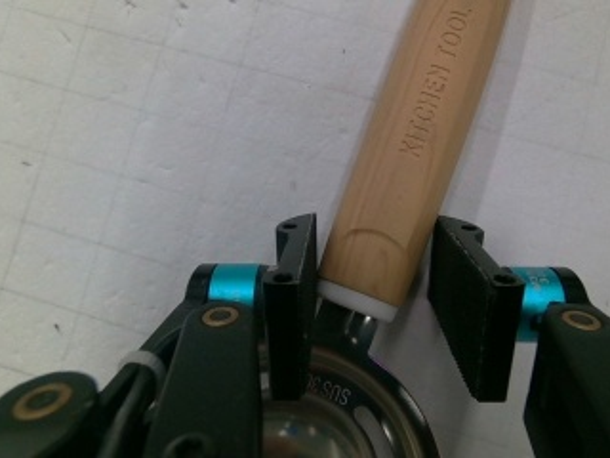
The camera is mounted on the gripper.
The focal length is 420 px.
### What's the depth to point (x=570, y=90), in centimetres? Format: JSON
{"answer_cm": 10.6}

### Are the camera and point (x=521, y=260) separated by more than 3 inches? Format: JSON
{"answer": true}

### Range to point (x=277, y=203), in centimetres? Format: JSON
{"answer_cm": 11.3}

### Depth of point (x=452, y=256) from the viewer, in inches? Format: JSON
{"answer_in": 3.1}

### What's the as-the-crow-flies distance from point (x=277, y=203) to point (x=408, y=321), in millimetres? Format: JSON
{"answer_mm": 47}

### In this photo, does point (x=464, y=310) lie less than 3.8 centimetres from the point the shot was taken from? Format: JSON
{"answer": false}

